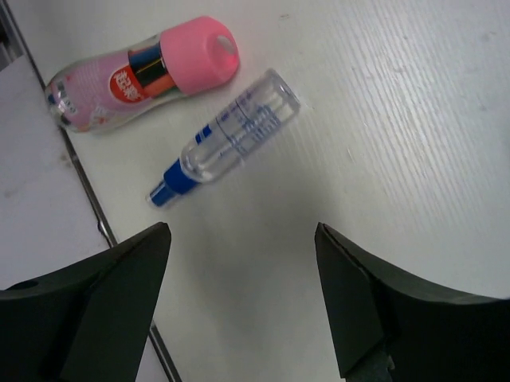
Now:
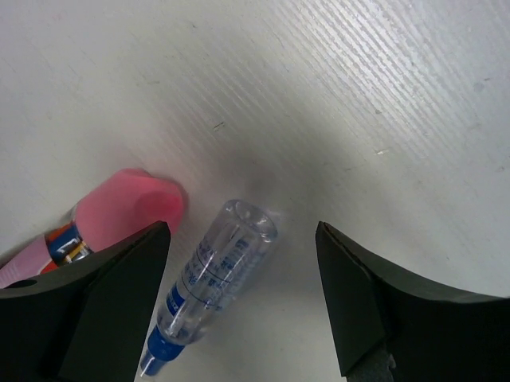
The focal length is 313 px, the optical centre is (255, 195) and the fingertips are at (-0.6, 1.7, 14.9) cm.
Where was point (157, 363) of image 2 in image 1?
[167, 192]
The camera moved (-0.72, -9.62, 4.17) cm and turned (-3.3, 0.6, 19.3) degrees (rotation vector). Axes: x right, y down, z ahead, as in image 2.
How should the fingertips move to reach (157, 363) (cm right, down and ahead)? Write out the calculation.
Same point in image 1: (167, 192)
Lens distortion: small
With the camera's turn undone = (167, 192) rotated by (3.3, -0.6, -19.3) degrees = (165, 204)
Shift in y = 204 − 363 = -159 px
Pixels from centre = 204 − 195 = 9 px
Depth = (focal length × move down − pixels from centre × move ahead) / shift = (313 × (-9.62) − 9 × 4.17) / (-159) = (-3011.06 − 37.53) / (-159) = -3048.59 / (-159) = 19.2 cm
Right of the camera = (x − centre x) × depth / focal length = (157 − 255) × 19.2 / 313 = -6.0 cm
Down from the camera = (y − centre y) × depth / focal length = (363 − 195) × 19.2 / 313 = 10.3 cm
Offset = (right, down, depth) − fingertips = (-6.0, 10.3, 19.2) − (-0.6, 1.7, 14.9) = (-5.4, 8.6, 4.3) cm
Is that point where the fingertips would close? no
